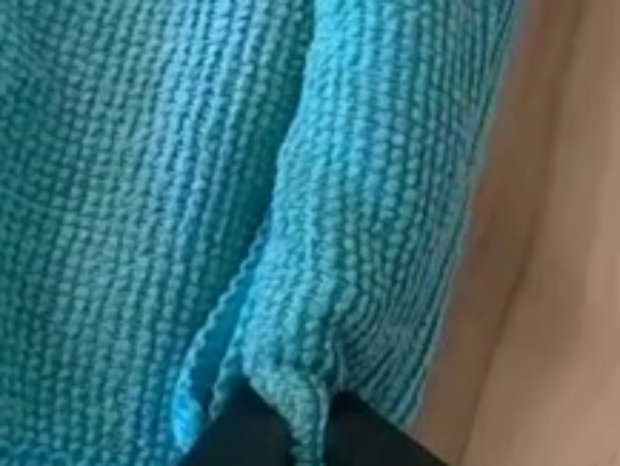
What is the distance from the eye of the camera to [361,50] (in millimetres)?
115

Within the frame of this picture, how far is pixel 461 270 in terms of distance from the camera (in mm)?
126

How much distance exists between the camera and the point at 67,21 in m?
0.119

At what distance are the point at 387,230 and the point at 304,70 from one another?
2.6cm

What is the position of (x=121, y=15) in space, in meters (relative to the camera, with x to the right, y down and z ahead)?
(-0.025, -0.029, 0.122)

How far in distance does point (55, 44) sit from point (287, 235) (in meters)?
0.040

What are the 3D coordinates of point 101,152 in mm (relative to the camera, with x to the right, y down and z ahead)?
(-27, -10, 117)

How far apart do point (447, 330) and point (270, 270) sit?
0.029m

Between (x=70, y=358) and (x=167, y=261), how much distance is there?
0.055 feet

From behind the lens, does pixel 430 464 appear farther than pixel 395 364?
No

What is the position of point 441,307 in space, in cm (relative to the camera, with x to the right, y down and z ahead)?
(1.6, 0.9, 11.6)

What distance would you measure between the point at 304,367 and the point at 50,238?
0.036 meters

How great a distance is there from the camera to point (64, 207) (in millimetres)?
115

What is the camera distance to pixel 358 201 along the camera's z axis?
0.357ft

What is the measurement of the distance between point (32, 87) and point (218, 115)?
24 mm

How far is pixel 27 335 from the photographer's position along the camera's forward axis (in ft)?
0.357

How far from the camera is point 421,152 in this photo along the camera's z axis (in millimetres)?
112

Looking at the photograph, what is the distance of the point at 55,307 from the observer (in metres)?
0.111

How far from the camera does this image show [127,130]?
11.8cm

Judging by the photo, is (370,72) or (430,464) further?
(370,72)
